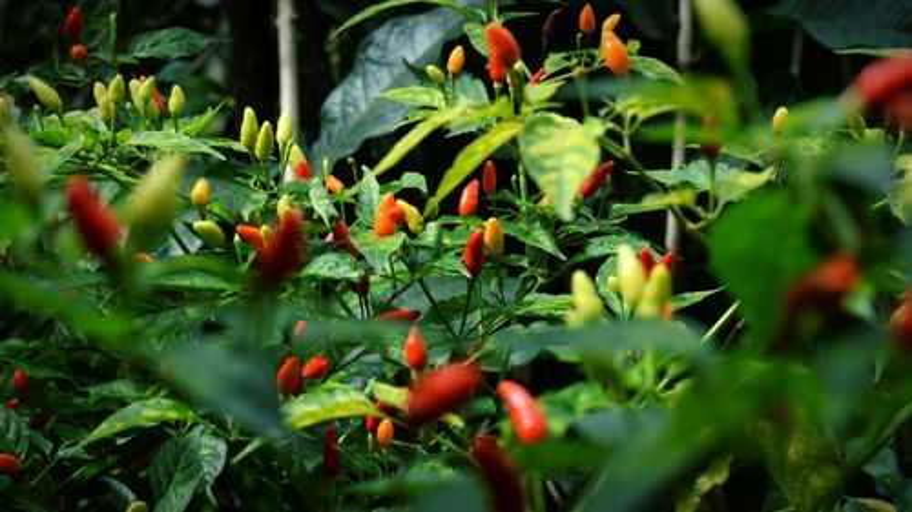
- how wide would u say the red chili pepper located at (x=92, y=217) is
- 1 centimeter.
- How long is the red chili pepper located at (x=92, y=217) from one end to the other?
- 3 centimeters.
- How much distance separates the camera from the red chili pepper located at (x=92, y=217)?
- 52 centimeters.
